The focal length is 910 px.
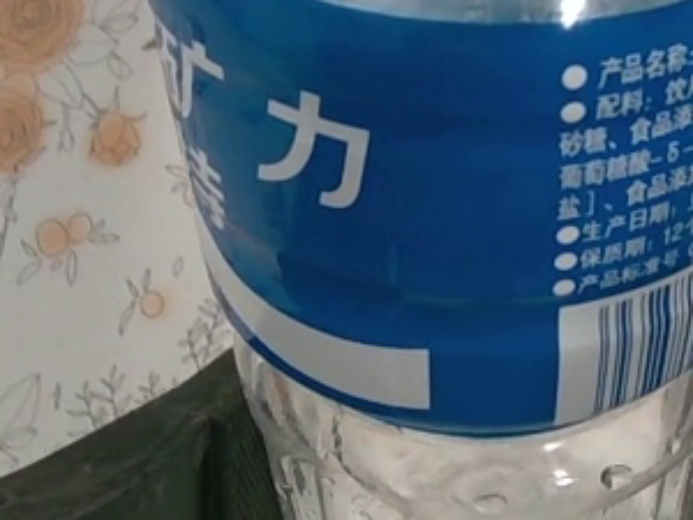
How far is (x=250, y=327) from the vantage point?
8.9 cm

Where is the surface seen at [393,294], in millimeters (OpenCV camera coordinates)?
(4, 3, 73)

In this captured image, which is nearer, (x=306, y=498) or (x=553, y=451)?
(x=553, y=451)

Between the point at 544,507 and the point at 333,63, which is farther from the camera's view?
the point at 544,507

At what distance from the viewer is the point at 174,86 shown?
79 mm

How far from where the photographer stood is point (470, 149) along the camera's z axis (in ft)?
0.206

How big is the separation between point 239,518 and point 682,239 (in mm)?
65

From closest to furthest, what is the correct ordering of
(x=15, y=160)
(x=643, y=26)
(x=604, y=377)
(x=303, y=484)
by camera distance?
(x=643, y=26)
(x=604, y=377)
(x=303, y=484)
(x=15, y=160)

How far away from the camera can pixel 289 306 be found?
0.080 metres

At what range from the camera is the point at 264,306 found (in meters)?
0.084

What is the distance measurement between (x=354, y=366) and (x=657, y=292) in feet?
0.088

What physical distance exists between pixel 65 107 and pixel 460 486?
0.269m

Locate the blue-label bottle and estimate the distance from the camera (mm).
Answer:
[490, 130], 61 mm

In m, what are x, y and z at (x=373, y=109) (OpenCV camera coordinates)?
(0.002, -0.010, 0.063)

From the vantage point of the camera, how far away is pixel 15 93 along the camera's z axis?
12.97 inches

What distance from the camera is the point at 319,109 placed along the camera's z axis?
2.56 inches

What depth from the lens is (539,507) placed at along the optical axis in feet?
0.303
